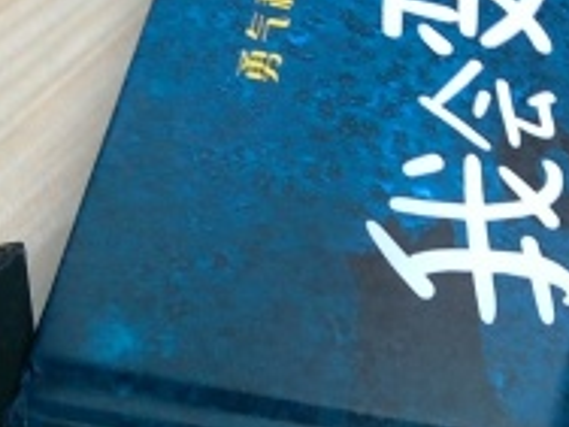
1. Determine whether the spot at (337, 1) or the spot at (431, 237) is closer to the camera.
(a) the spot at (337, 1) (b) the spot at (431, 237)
b
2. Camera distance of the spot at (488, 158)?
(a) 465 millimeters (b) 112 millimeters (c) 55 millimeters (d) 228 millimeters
b
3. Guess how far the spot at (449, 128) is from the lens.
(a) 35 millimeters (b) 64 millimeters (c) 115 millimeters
c
